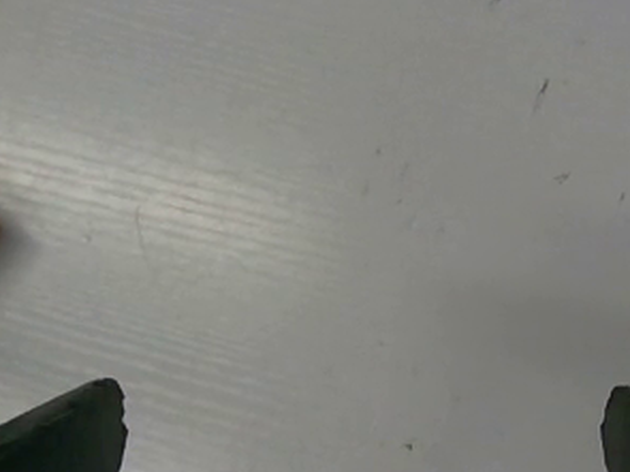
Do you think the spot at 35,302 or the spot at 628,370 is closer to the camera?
The spot at 628,370 is in front.
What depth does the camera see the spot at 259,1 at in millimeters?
Approximately 293 millimeters.
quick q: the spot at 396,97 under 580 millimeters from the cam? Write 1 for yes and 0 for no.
1
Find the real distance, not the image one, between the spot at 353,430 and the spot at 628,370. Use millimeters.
approx 88 millimeters
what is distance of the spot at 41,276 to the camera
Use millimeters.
292 millimeters, roughly.
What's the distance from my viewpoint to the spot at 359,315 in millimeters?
270 millimeters or so.
